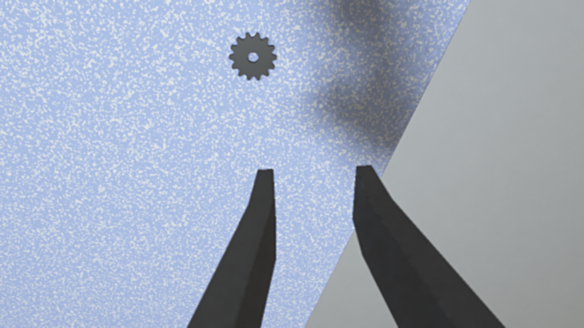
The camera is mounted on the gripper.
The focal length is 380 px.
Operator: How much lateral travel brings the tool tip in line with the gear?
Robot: left: 3.6 cm
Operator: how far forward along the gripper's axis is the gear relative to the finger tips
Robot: about 27.0 cm
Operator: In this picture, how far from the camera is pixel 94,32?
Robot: about 36.3 cm
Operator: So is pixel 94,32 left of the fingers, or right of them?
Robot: left
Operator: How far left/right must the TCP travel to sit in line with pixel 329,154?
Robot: right: 4.6 cm
